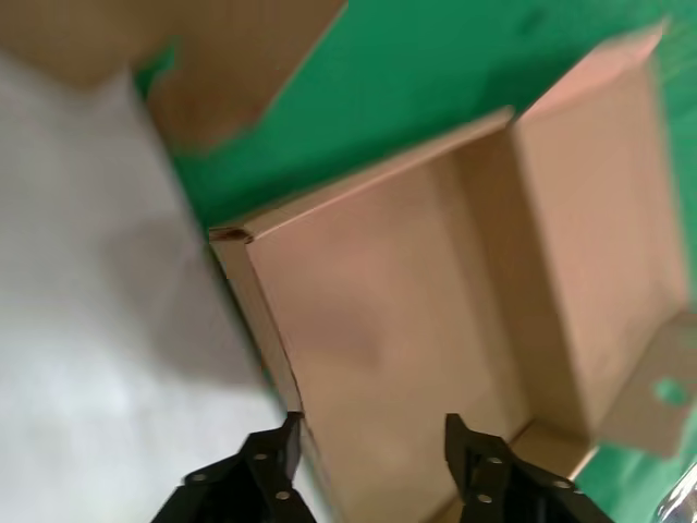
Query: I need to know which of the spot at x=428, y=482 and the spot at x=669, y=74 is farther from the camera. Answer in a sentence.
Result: When the spot at x=428, y=482 and the spot at x=669, y=74 are compared by camera distance, the farther is the spot at x=669, y=74.
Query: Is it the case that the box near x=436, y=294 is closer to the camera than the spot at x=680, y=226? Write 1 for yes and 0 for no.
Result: 1
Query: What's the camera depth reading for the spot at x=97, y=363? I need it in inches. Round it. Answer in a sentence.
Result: From where the picture was taken, the spot at x=97, y=363 is about 8 inches away.
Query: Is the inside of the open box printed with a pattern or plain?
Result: Plain
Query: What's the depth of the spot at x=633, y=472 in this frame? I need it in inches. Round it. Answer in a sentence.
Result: The camera is separated from the spot at x=633, y=472 by 15 inches.
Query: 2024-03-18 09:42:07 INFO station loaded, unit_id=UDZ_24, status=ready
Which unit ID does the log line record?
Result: UDZ_24
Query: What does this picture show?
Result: An open, empty brown cardboard box lies on a green surface beside a white area, with two black gripper fingers at the bottom edge.
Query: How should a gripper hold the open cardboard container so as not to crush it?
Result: Gently, by an edge
